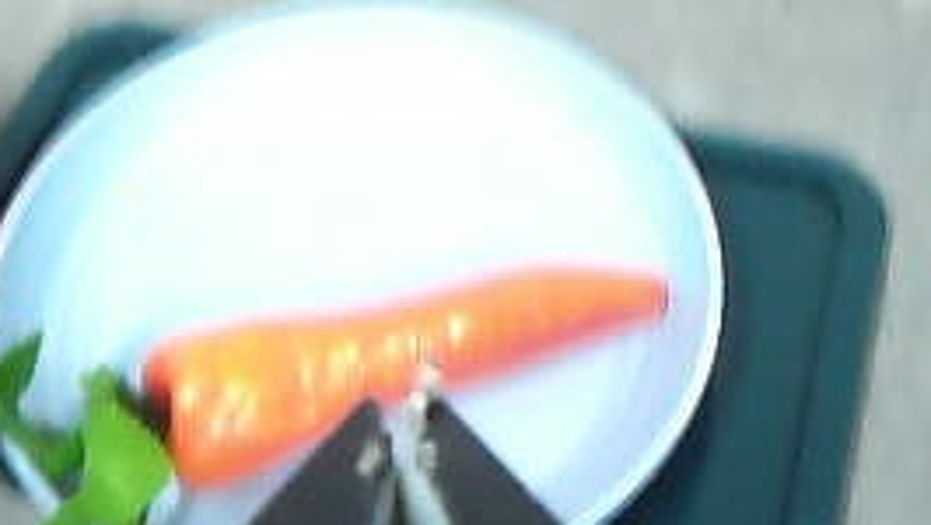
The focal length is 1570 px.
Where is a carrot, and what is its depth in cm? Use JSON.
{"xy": [257, 386], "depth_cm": 38.5}
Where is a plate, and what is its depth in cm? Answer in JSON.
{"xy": [358, 148], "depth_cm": 47.5}
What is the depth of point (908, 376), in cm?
42.3
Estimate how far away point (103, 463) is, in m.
0.347
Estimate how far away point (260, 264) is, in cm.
45.3
